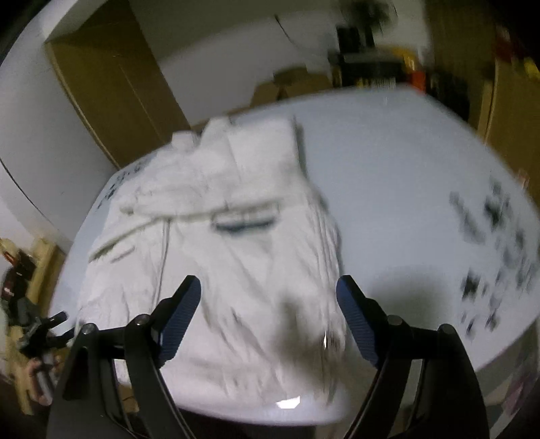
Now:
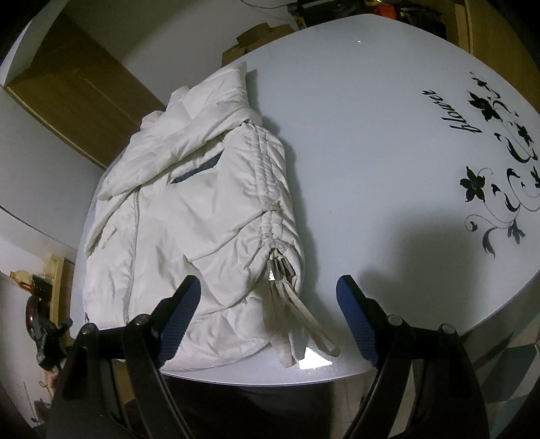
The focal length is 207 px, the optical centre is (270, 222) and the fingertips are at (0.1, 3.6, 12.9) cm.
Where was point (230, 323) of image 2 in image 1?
[277, 377]
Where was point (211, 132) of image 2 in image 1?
[270, 196]
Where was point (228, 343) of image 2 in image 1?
[274, 392]
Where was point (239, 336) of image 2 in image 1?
[283, 387]
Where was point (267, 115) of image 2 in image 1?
[316, 184]
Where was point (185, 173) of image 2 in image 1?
[231, 224]
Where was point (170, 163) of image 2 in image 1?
[218, 210]
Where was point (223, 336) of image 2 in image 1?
[271, 387]
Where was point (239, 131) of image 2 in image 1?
[301, 208]
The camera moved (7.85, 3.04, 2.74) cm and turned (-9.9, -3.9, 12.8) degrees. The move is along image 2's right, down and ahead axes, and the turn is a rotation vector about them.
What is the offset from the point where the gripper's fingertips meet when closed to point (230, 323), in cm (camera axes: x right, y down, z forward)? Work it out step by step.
Same point in image 1: (277, 377)
Lens distortion: too large to triangulate
Depth ≈ 14.2 cm
Right of the camera ≈ -3.1 cm
Down from the camera ≈ 7.7 cm
Offset = (right, down, depth) − fingertips = (-3.1, 7.7, 14.2) − (0.1, 3.6, 12.9) = (-3.2, 4.1, 1.3) cm
Between the fingers? no
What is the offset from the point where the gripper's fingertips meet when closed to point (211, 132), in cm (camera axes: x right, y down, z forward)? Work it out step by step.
Same point in image 1: (270, 196)
Lens distortion: too large to triangulate
Depth ≈ 23.4 cm
Right of the camera ≈ -7.3 cm
Down from the camera ≈ -11.2 cm
Offset = (right, down, depth) − fingertips = (-7.3, -11.2, 23.4) − (0.1, 3.6, 12.9) = (-7.4, -14.8, 10.5) cm
Between the fingers? no
